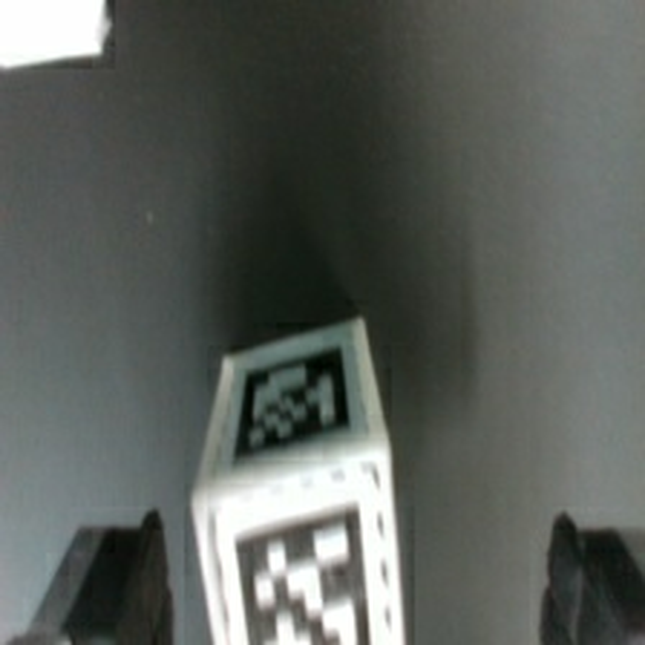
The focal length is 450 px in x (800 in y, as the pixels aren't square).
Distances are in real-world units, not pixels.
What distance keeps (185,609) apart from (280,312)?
0.159 ft

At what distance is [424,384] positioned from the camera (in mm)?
102

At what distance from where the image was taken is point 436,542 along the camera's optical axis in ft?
0.359

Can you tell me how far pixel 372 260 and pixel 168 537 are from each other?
0.195 feet

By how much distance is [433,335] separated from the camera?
10.0 centimetres

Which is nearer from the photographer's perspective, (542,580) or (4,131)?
(4,131)

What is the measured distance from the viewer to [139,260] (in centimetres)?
9.4

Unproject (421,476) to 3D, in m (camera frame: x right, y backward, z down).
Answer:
(0.022, -0.106, 0.021)

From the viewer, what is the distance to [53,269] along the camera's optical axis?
94 millimetres

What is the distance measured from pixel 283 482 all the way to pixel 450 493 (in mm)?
52

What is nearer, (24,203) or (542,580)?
(24,203)

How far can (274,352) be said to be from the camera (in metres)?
0.096

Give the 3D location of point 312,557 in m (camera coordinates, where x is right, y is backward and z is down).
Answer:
(-0.002, -0.073, 0.022)

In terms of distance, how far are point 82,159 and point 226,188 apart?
0.092ft

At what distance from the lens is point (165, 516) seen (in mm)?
105

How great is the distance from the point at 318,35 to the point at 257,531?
5.3 cm

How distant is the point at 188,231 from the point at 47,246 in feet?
0.093

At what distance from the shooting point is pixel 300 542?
0.072m

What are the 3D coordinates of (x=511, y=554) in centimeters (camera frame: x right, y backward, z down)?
(4.5, -11.1, 3.2)

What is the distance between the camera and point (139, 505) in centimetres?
10.4
